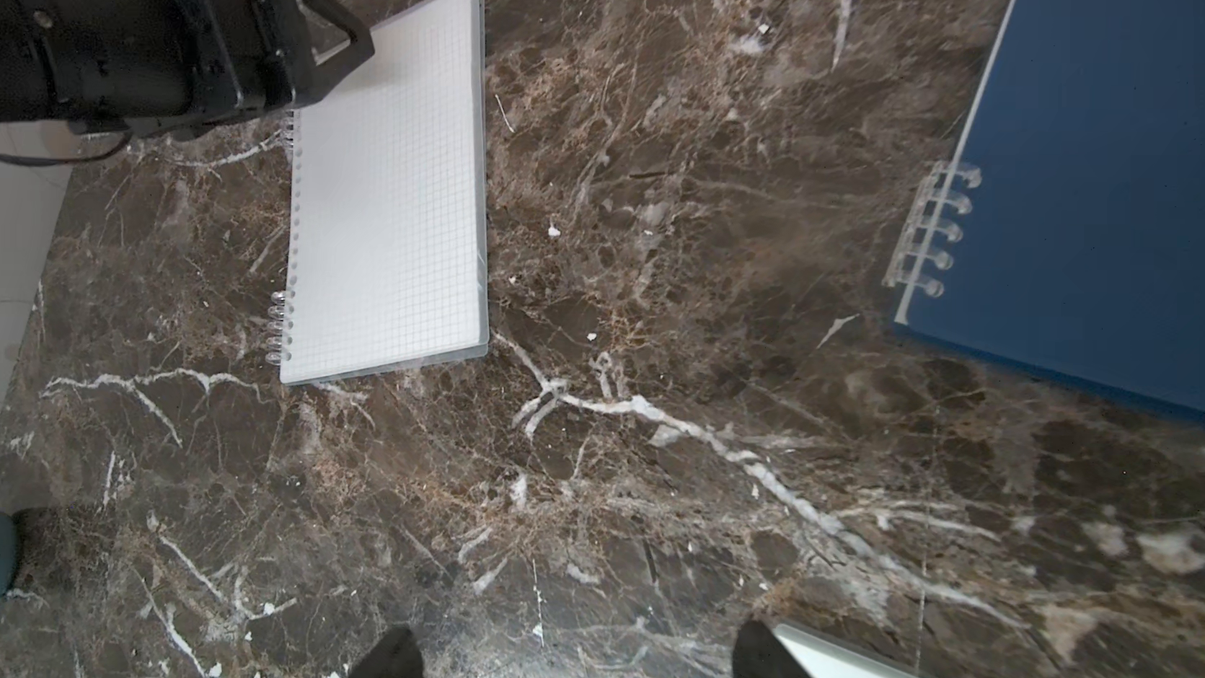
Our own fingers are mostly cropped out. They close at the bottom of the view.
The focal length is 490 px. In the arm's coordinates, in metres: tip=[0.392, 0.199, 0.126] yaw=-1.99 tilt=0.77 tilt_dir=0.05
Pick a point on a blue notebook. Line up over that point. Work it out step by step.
Blue notebook: at (1120, 172)
Going straight down, the gripper lands at: (689, 566)
Gap right in the picture ≈ 0.142 m
Gap up in the picture ≈ 0.120 m
Picture right, in the arm's axes = (cos(yaw), sin(yaw)) = (cos(-1.99), sin(-1.99)) = (-0.407, -0.913)
Picture up, in the arm's axes = (-sin(yaw), cos(yaw)) = (0.913, -0.407)
Move = gap right × picture right + gap up × picture up = 0.142 × (-0.407, -0.913) + 0.120 × (0.913, -0.407) = (0.052, -0.178) m
New position = tip + move = (0.392, 0.199) + (0.052, -0.178) = (0.444, 0.021) m
Distance to move = √(0.052² + (-0.178)²) = 0.185 m
Lined up already (within 0.02 m)? 0.185 ≥ 0.02, so no
